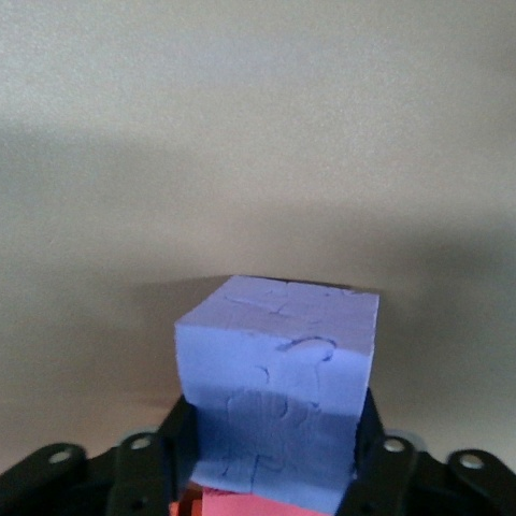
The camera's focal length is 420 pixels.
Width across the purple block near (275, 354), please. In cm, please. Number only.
5.6
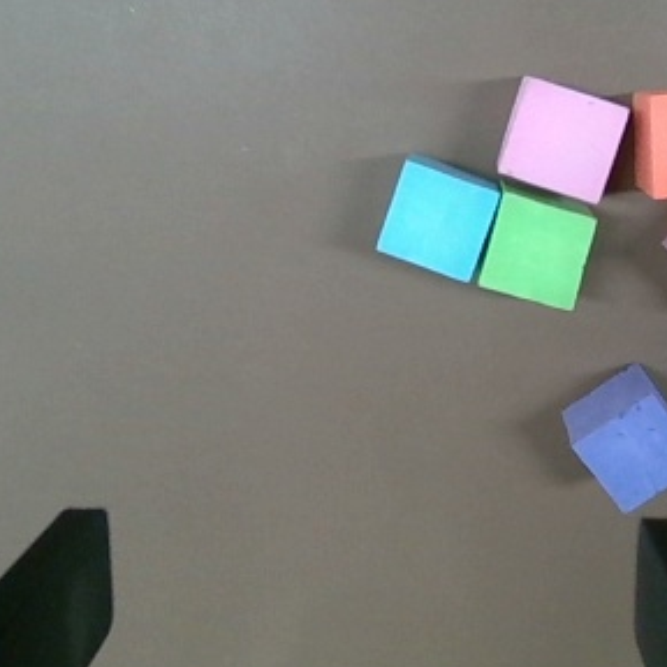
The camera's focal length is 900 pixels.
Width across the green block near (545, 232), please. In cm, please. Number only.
5.8
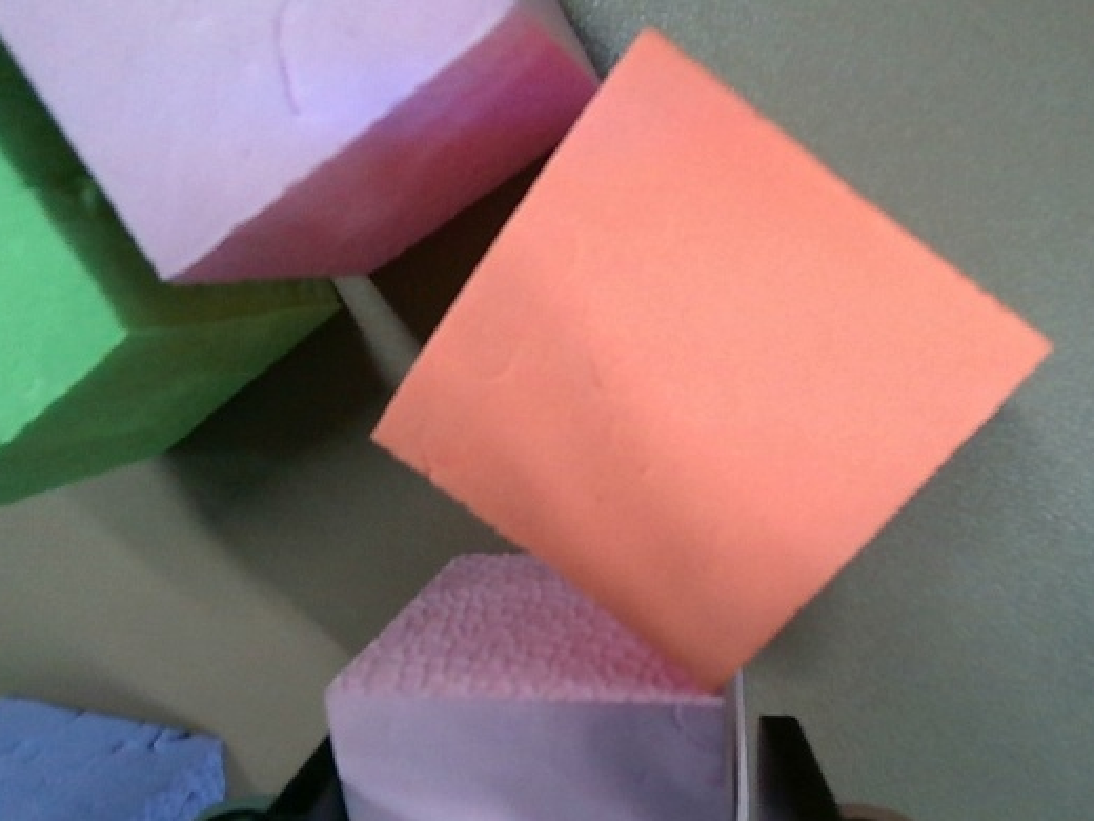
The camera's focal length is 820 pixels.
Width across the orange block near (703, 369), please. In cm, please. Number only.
5.8
